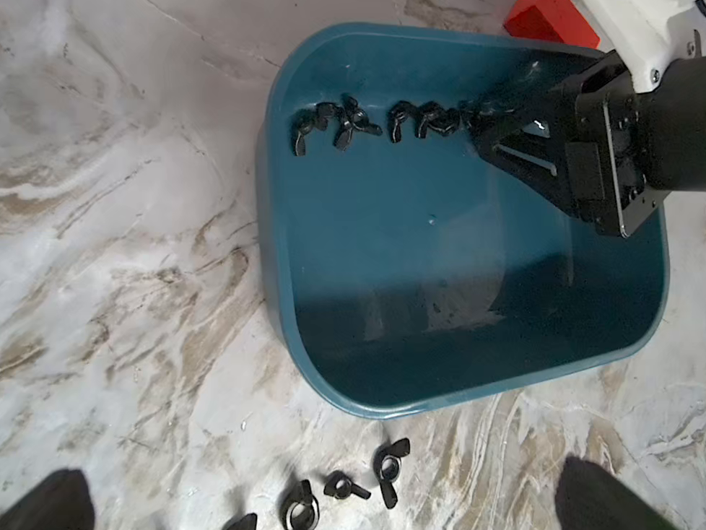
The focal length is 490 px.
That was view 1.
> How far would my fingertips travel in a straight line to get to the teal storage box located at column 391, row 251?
19.4 centimetres.
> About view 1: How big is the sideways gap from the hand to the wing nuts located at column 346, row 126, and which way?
Right: 1.2 centimetres.
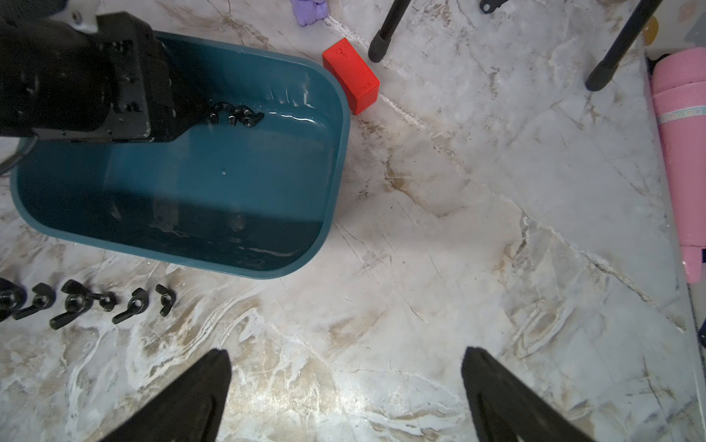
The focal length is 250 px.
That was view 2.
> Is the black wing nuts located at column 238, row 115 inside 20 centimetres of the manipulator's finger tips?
No.
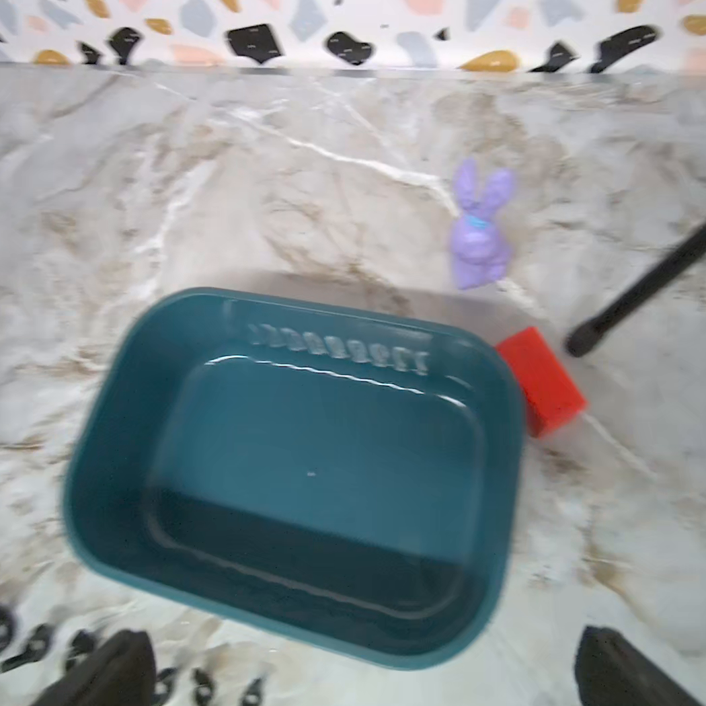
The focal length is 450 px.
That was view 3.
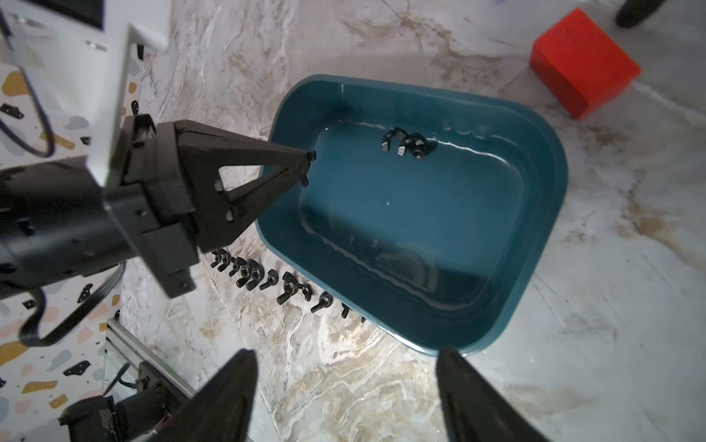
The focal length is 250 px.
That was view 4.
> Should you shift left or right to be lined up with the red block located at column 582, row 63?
Right.
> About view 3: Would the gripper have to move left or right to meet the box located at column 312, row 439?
Left.
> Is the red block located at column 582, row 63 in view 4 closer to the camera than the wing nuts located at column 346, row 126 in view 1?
Yes.
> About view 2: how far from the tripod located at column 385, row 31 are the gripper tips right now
26.4 centimetres.
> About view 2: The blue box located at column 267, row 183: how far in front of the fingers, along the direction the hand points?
17.2 centimetres.
